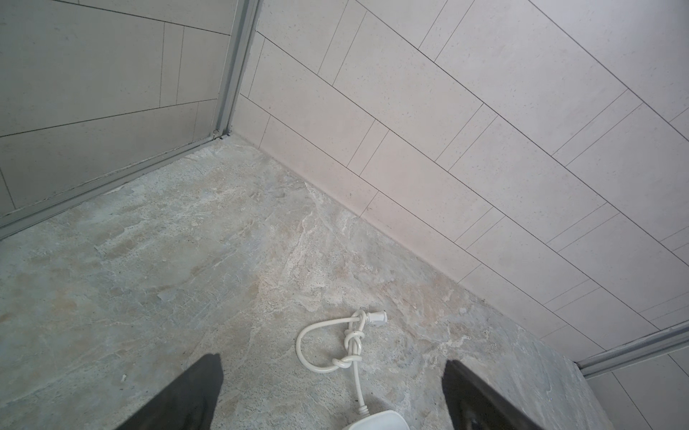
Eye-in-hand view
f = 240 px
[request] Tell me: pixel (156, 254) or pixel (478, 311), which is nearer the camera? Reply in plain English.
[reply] That's pixel (156, 254).
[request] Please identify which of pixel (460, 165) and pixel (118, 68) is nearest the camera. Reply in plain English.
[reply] Pixel (118, 68) is closer.
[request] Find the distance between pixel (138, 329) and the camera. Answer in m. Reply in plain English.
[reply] Approximately 0.237 m.
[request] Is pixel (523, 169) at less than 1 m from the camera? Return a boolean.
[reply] True
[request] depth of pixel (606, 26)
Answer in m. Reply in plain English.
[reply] I'd say 0.381 m.
